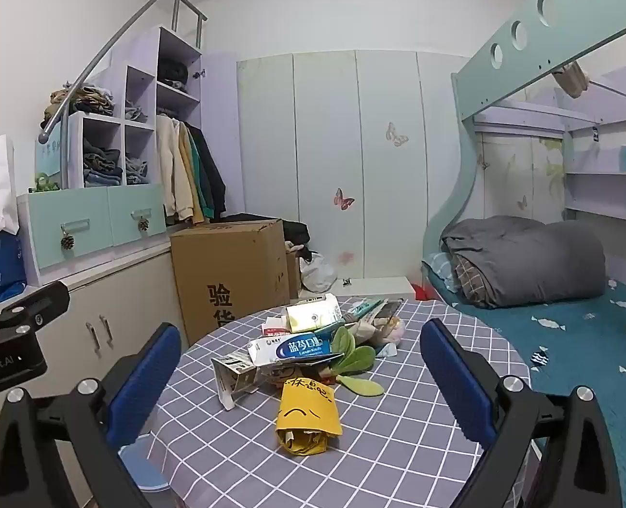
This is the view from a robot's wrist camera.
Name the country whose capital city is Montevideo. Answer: Montevideo is the capital of Uruguay.
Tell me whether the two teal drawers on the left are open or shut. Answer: Both of the teal drawers are shut.
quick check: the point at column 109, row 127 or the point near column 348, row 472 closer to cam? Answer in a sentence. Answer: Comparing the point at column 109, row 127 and the point near column 348, row 472, the smaller distance from the camera belongs to the point near column 348, row 472.
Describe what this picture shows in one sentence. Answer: A bedroom with a bunk-style bed, shelves of clothes and a cardboard box, seen past a gripper's two blue-padded fingers, with a pile of packaging on a round table in the middle.
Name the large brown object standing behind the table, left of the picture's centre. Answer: It is a cardboard box with black Chinese characters on its side.
